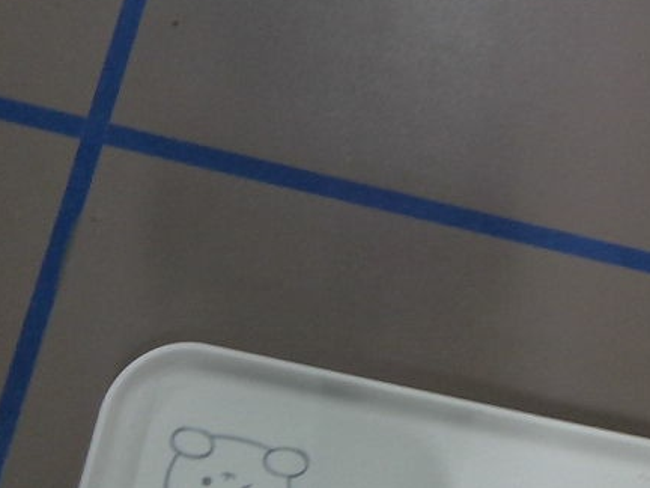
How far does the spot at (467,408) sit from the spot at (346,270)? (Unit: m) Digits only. 0.084
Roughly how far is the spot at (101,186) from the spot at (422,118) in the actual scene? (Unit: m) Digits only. 0.152
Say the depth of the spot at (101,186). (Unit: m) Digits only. 0.323
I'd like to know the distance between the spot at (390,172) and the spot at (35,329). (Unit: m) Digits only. 0.173
